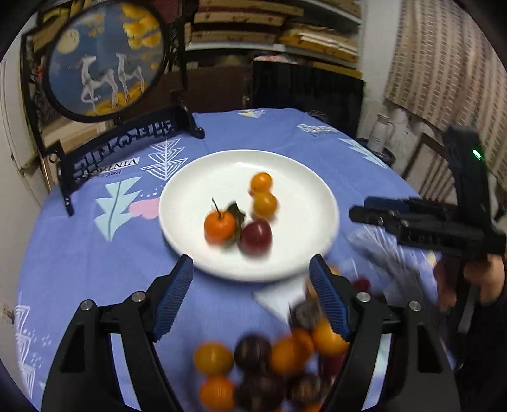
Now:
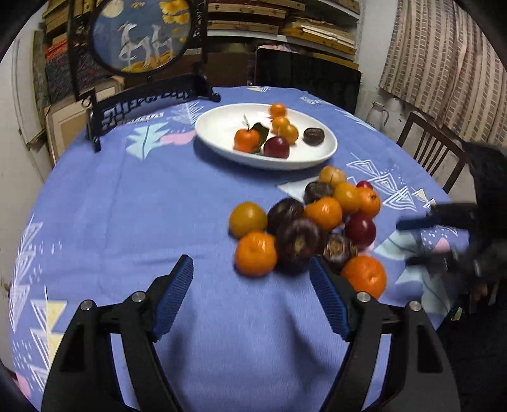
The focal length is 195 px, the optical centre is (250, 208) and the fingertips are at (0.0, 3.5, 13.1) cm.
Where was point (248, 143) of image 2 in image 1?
[220, 234]
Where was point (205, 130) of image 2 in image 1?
[175, 202]
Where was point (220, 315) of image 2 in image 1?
out of view
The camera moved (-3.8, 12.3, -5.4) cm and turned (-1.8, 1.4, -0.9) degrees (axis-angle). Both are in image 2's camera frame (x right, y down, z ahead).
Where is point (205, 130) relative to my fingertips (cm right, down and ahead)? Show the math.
Match in image 1: (175, 202)
Lens distortion: too large to triangulate
Depth ≈ 32.0 cm
Right of the camera ≈ -8.0 cm
Down from the camera ≈ -13.8 cm
From the fingertips = (right, down, depth) - fingertips = (-8.0, -13.8, 32.0) - (0.0, 3.5, 13.1) = (-8.0, -17.3, 18.9) cm
Between the fingers? no
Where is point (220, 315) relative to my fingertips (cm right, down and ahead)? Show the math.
Match in image 1: out of view, so can't triangulate
Depth ≈ 14.1 cm
Right of the camera ≈ -2.5 cm
Down from the camera ≈ 8.7 cm
From the fingertips = (right, down, depth) - fingertips = (-2.5, 8.7, 14.1) - (0.0, 3.5, 13.1) = (-2.5, 5.2, 1.0) cm
Between the fingers? no
